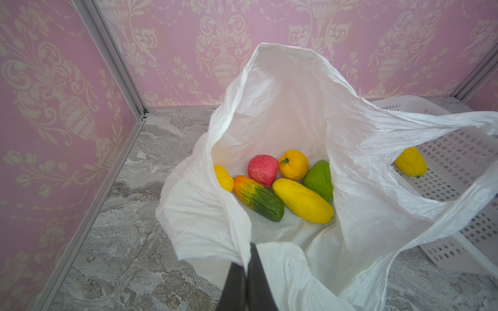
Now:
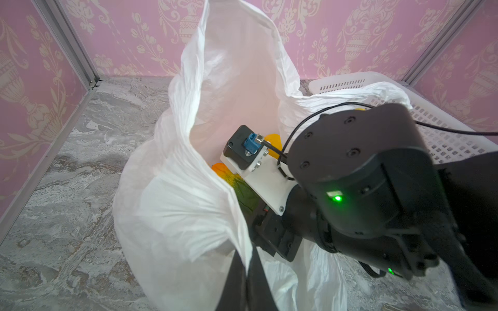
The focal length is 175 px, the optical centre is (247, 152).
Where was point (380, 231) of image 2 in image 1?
moved
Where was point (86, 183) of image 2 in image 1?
[135, 208]
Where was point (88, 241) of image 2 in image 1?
[136, 262]
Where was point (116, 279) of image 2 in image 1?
[157, 300]
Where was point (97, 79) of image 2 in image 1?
[145, 111]
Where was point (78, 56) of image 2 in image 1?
[132, 94]
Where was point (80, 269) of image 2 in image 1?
[130, 287]
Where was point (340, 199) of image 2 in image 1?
moved
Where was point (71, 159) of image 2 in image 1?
[125, 186]
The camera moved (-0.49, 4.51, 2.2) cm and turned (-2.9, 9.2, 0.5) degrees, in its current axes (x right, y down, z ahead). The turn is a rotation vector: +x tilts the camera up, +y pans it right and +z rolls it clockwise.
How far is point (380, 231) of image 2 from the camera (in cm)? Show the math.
In image 1: it moved, so can't triangulate
Depth ≈ 10.9 cm
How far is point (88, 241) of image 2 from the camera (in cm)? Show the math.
In image 1: (136, 262)
Lens distortion: small, but non-square pixels can throw off triangulation
Depth ≈ 26.5 cm
